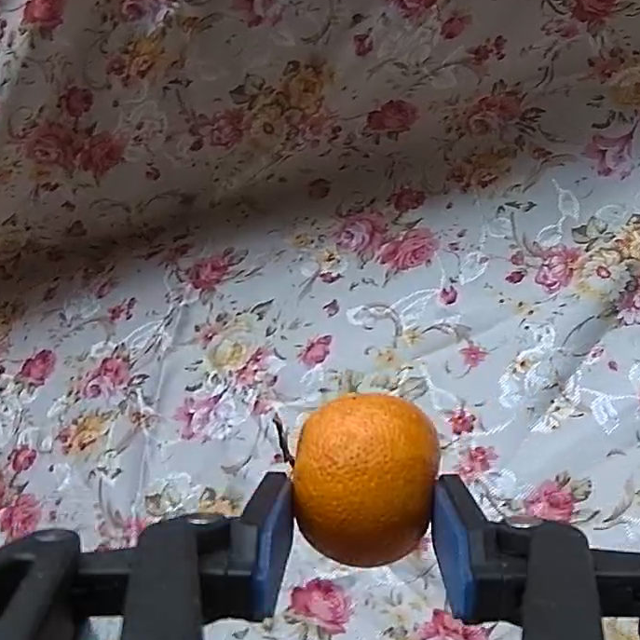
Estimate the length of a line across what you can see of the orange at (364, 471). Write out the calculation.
Real size ≈ 3.7 cm
Endpoints: (349, 565), (378, 393)
Size in pixels = sqrt((378 - 349)^2 + (565 - 393)^2) = 174 px
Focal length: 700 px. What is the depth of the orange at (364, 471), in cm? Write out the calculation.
Distance from the camera = focal length * real size / size in pixels = 700 * 3.7 / 174 = 14.9 cm
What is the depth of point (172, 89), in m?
0.327
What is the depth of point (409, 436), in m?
0.142
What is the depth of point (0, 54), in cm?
30.4
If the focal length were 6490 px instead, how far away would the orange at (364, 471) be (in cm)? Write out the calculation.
Distance from the camera = focal length * real size / size in pixels = 6490 * 3.7 / 174 = 138.0 cm
